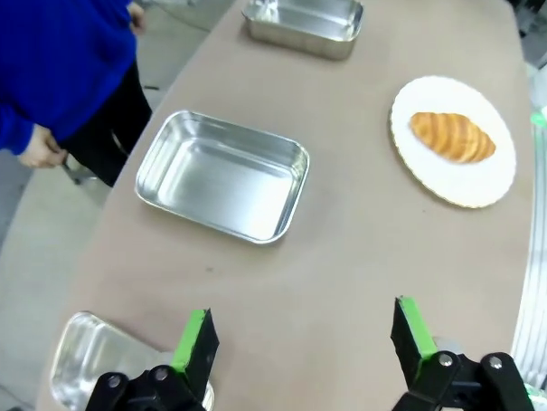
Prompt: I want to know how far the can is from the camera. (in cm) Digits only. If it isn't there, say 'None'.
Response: None

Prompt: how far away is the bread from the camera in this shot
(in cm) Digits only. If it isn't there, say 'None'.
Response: 39.8

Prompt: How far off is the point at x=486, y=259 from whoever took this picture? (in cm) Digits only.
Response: 37.9

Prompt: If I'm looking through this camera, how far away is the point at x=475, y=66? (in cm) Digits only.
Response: 49.1

